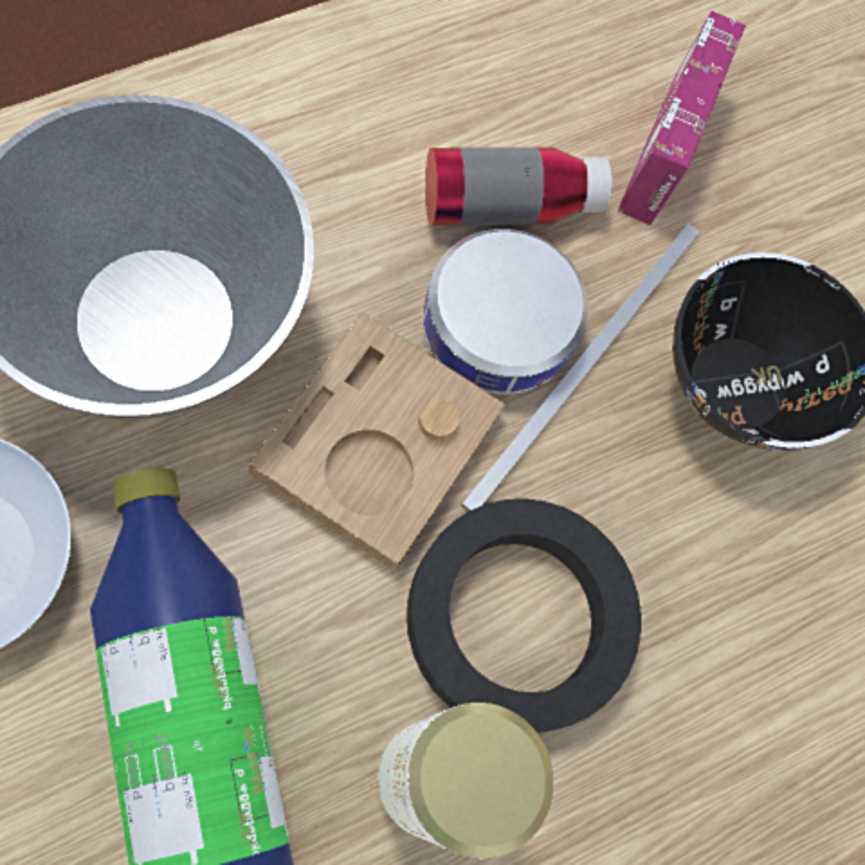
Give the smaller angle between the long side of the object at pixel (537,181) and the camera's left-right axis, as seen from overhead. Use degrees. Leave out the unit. 5
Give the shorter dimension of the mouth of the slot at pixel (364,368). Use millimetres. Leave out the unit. 9
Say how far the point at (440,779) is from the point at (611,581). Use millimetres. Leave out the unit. 176
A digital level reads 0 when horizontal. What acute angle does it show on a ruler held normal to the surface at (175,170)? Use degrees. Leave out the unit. 26
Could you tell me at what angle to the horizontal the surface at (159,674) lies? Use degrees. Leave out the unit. 9
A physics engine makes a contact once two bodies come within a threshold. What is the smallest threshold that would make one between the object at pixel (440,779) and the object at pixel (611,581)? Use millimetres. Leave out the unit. 6
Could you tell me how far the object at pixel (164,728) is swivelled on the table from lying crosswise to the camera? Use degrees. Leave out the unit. 76
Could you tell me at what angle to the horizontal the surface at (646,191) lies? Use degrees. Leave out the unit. 90
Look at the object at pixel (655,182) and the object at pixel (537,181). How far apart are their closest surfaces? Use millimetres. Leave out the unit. 14
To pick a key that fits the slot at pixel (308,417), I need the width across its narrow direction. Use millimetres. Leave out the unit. 7
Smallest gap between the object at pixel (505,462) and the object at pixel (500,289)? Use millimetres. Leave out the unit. 4
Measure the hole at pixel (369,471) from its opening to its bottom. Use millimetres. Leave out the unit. 9
